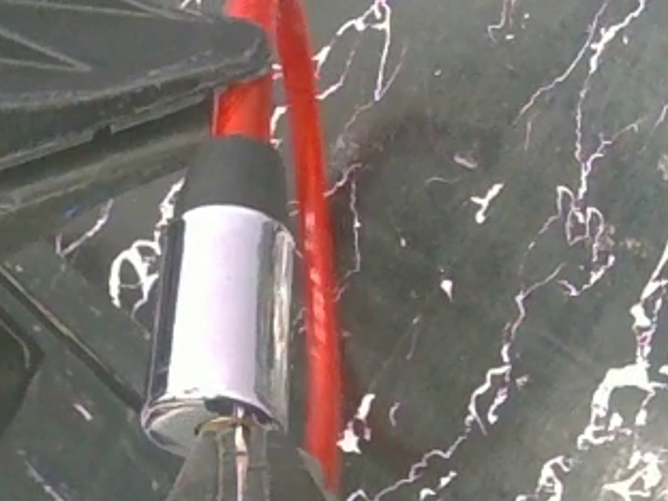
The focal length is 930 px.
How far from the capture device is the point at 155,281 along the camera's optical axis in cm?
42.6

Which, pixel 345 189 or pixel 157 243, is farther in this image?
pixel 157 243

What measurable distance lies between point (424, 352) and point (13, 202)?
0.671 feet

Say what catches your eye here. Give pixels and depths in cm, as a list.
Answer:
- key [240,482]: 11.4 cm

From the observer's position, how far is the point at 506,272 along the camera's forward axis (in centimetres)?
34.7

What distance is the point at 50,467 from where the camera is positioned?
17.71 inches

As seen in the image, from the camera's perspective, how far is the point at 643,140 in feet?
1.075

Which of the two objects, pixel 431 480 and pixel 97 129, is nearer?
pixel 97 129

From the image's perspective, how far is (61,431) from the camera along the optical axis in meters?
0.449

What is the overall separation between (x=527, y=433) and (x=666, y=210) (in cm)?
9.1

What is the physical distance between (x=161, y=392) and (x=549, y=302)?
21.5 cm

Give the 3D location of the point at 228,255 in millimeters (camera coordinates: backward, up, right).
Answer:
(-160, -1, -18)

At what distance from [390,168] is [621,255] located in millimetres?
95

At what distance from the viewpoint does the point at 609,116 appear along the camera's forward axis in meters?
0.334

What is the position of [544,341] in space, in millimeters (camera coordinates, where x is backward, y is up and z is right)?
(-338, -33, 75)

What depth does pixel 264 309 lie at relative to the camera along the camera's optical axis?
156 mm

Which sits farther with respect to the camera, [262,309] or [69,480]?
[69,480]

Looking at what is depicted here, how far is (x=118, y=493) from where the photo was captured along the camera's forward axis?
0.429 m
